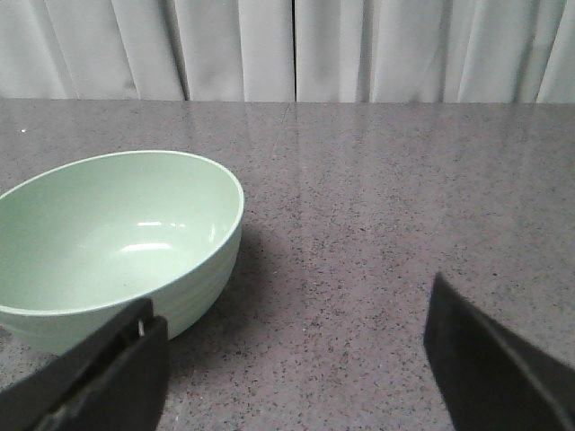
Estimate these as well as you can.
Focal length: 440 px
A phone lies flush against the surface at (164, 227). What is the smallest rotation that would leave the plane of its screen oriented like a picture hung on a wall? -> 35°
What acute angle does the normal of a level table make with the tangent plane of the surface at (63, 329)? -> 14°
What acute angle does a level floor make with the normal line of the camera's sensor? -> 35°
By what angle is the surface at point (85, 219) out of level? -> 65°
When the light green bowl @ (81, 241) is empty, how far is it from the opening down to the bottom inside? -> 89 mm
